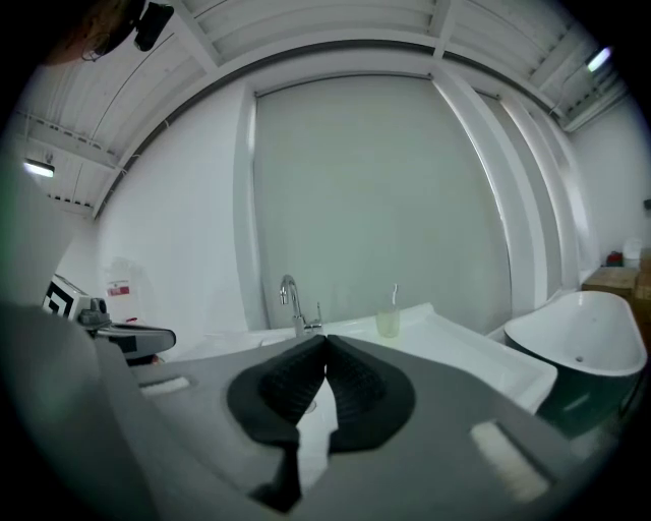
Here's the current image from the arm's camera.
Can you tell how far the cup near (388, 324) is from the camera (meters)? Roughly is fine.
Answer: That's 0.50 m.
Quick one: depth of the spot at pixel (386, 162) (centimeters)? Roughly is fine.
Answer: Roughly 71 cm from the viewpoint.
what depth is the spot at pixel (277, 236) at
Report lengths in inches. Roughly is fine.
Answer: About 28 in from the camera.
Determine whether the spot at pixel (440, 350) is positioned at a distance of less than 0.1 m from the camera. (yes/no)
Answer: no
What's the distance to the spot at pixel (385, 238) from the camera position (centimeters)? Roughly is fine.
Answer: Close to 69 cm.
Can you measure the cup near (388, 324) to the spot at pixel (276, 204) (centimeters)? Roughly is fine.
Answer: My estimate is 73 cm.
